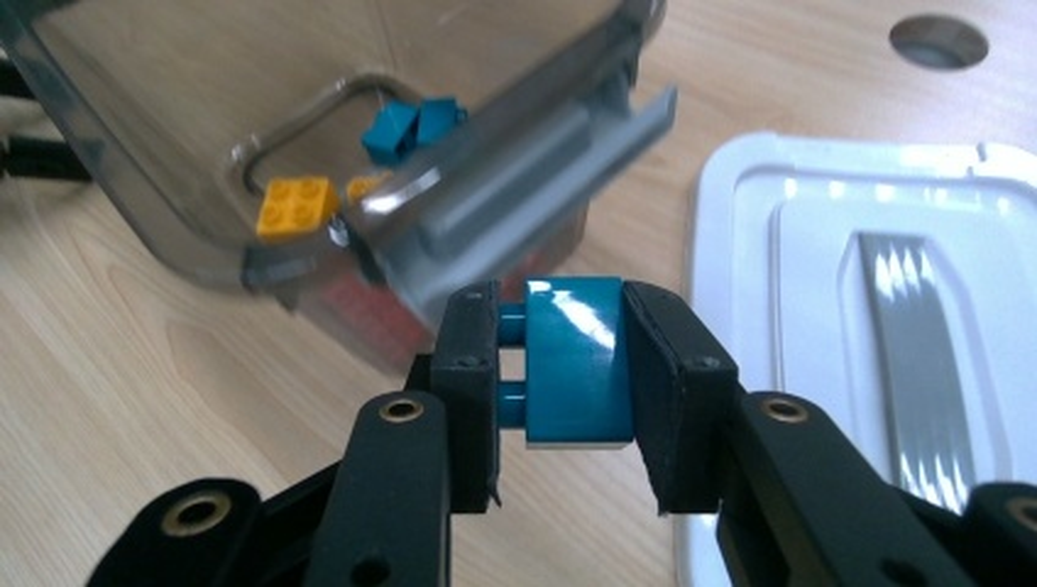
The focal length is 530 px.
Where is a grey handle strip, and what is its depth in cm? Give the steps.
Pixel: (928, 421)
Edges: (885, 376), (955, 365)
Apparent span = sqrt((955 - 885)^2 + (376 - 365)^2) = 71 px
Actual span: about 2.8 cm
Depth = focal length * actual span / apparent span = 530 * 2.8 / 71 = 20.9 cm
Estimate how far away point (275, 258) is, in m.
0.115
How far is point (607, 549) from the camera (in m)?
0.197
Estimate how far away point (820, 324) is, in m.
0.221
